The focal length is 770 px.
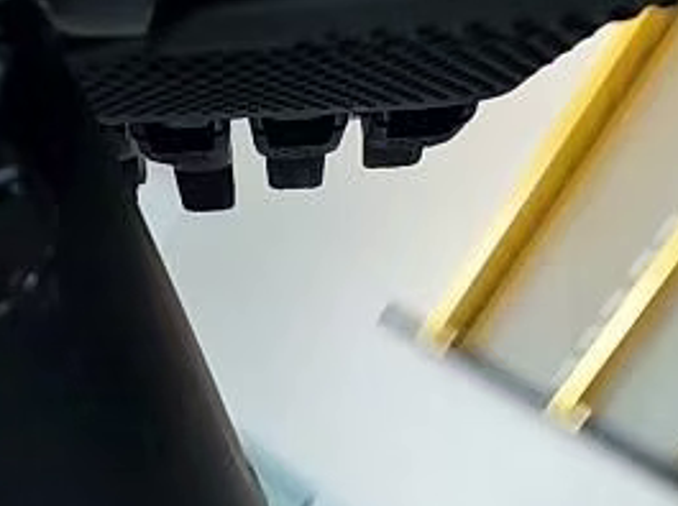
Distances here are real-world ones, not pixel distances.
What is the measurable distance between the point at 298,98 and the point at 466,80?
1.7cm

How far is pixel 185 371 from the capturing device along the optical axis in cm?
7.6

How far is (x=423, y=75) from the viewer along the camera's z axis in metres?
0.082

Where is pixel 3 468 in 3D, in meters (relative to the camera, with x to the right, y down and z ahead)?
(-0.032, 0.020, 0.067)

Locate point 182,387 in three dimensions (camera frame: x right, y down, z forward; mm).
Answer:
(-16, 13, 75)

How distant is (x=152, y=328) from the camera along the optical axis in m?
0.072

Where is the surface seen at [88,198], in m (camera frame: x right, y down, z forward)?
(-0.022, -0.005, 0.066)

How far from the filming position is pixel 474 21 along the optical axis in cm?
7.3

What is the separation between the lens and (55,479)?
68mm

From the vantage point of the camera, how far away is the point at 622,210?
6.938 feet

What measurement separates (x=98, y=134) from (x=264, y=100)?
24 mm

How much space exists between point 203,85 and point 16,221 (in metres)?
0.026

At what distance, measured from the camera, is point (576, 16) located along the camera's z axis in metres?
0.074

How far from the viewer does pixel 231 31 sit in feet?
0.232

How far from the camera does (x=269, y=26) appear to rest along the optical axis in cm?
7.0
